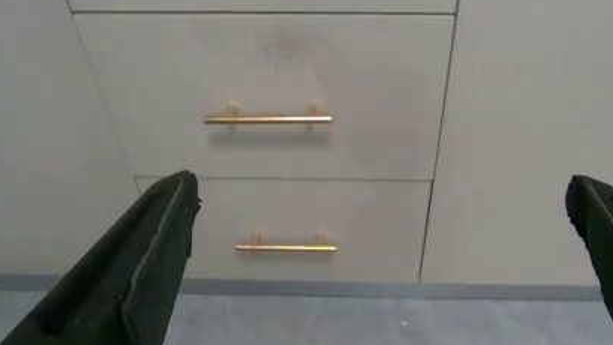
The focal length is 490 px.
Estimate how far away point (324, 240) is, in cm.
76.9
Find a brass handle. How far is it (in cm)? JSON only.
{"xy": [297, 248], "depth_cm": 76.5}
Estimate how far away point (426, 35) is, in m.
0.52
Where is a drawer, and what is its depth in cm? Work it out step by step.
Pixel: (180, 65)
Endpoints: (103, 95), (442, 97)
Size in the image = √((442 − 103)² + (97 − 95)²) = 339 px
True size ≈ 40.5 cm
Distance = focal length × true size ÷ size in the image = 490 × 40.5 ÷ 339 = 58.5 cm
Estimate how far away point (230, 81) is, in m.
0.57
